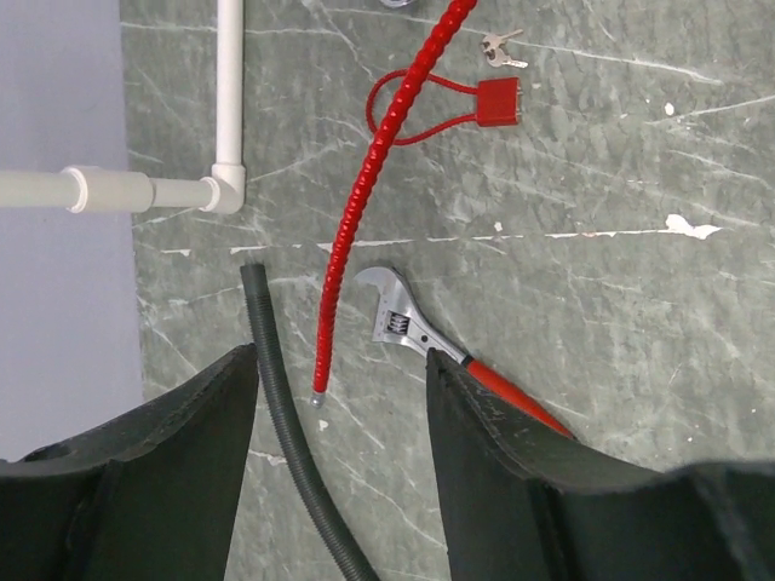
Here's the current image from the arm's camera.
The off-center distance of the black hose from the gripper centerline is 3.0 cm to the left.
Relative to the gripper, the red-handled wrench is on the right.
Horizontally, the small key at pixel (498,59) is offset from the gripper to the right.
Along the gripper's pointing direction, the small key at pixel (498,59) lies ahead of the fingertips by 32.4 cm.
